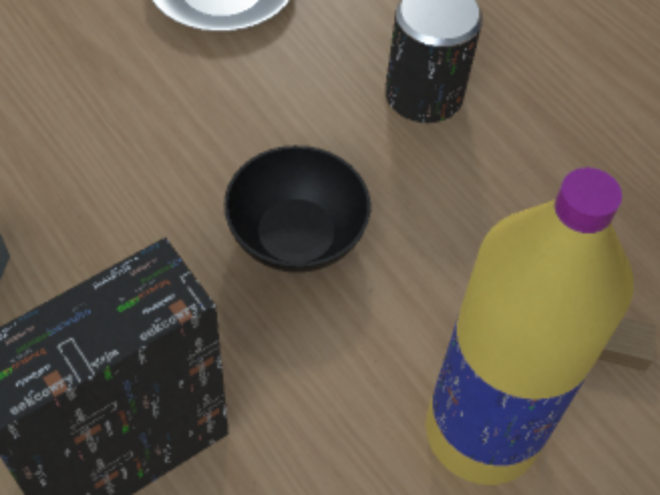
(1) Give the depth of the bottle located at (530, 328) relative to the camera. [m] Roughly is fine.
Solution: 0.56
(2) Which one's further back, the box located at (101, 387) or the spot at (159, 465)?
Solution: spot at (159, 465)
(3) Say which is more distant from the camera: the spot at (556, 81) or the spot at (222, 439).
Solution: spot at (556, 81)
